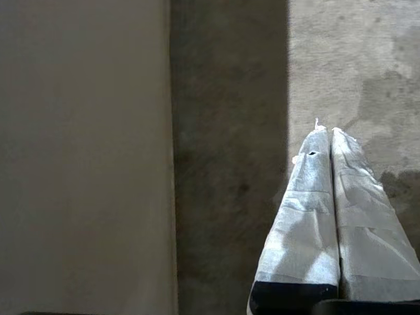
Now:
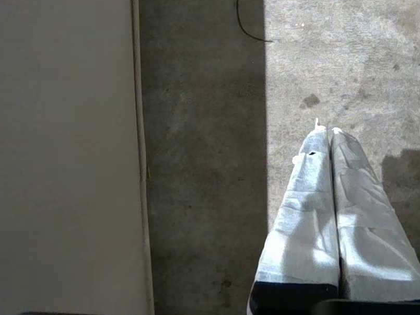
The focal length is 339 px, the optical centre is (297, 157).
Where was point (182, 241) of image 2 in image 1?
[199, 141]
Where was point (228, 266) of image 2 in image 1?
[246, 169]
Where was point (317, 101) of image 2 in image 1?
out of view
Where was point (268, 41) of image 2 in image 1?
out of view
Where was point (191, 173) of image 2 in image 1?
[209, 68]
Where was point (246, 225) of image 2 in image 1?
[265, 125]
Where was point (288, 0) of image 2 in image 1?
out of view
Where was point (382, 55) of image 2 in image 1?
out of view
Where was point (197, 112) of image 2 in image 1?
[217, 2]
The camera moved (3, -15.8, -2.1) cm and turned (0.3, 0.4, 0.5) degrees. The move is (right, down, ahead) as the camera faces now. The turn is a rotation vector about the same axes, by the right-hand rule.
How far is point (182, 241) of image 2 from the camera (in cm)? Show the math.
Match in image 1: (199, 141)
Lens distortion: small
With the camera's turn undone = (199, 141) rotated by (-0.3, -0.4, -0.5) degrees = (196, 144)
Disparity in y = 144 - 241 = -97 px
Pixels from centre = 144 - 157 = -13 px
Depth = (focal length * move down - pixels from centre * move ahead) / disparity = (339 * (-15.8) - (-13) * (-2.1)) / (-97) = (-5356.2 - 27.3) / (-97) = -5383.5 / (-97) = 55.5 cm
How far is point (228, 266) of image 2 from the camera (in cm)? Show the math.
Match in image 1: (246, 169)
Lens distortion: small
With the camera's turn undone = (246, 169) rotated by (-0.3, -0.4, -0.5) degrees = (244, 171)
Disparity in y = 171 - 266 = -95 px
Pixels from centre = 171 - 157 = 14 px
Depth = (focal length * move down - pixels from centre * move ahead) / disparity = (339 * (-15.8) - 14 * (-2.1)) / (-95) = (-5356.2 - (-29.4)) / (-95) = -5326.8 / (-95) = 56.1 cm
